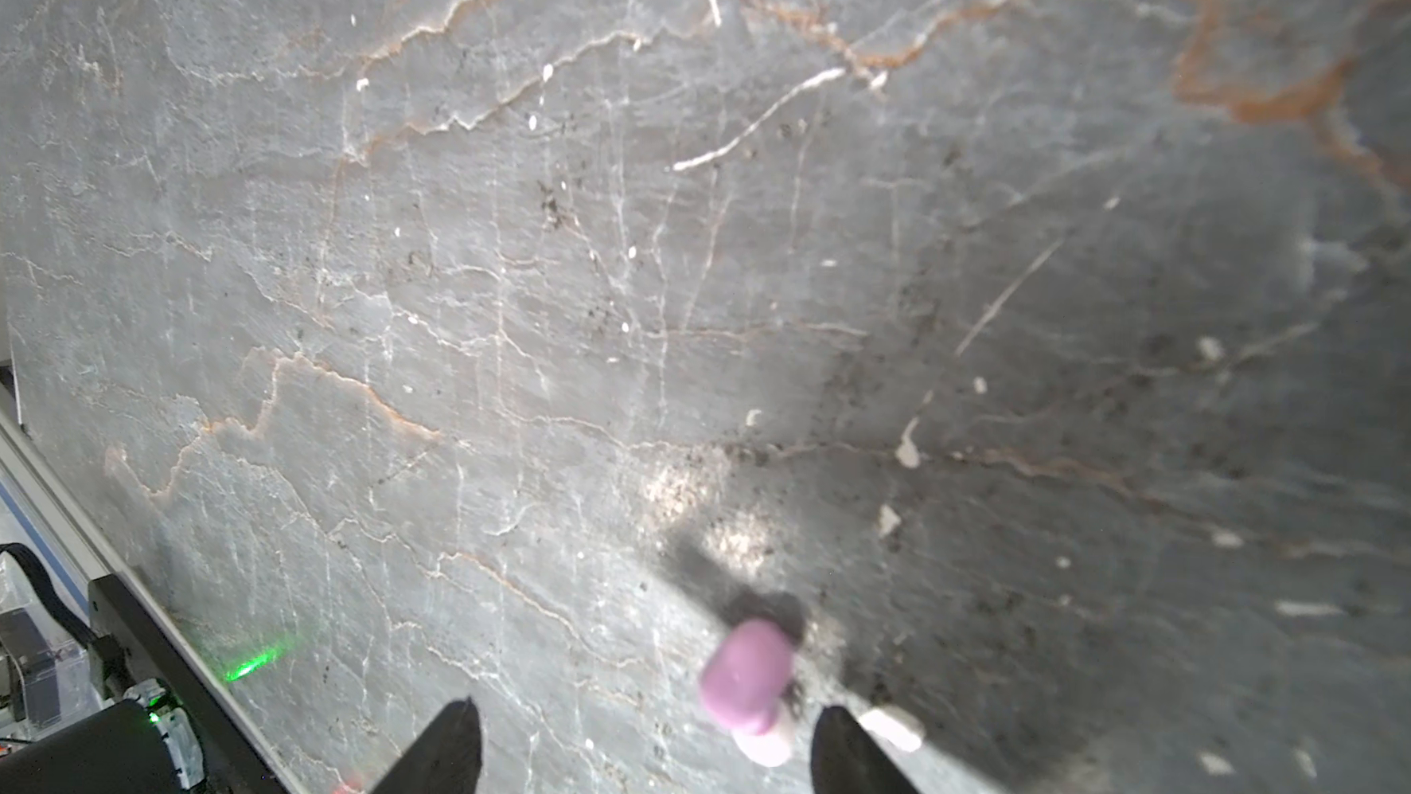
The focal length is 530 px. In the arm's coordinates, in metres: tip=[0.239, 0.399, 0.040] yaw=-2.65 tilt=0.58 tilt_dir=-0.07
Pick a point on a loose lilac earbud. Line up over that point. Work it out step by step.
Loose lilac earbud: at (748, 678)
Spot straight below the gripper: (709, 658)
Error right in the picture ≈ 0.009 m
Error up in the picture ≈ 0.001 m
Picture right, in the arm's axes = (cos(yaw), sin(yaw)) = (cos(-2.65), sin(-2.65)) = (-0.882, -0.472)
Picture up, in the arm's axes = (-sin(yaw), cos(yaw)) = (0.472, -0.882)
Move = error right × picture right + error up × picture up = 0.009 × (-0.882, -0.472) + 0.001 × (0.472, -0.882) = (-0.007, -0.005) m
New position = tip + move = (0.239, 0.399) + (-0.007, -0.005) = (0.232, 0.394) m
Distance to move = √((-0.007)² + (-0.005)²) = 0.009 m
Lined up already (within 0.02 m)? 0.009 < 0.02, so yes
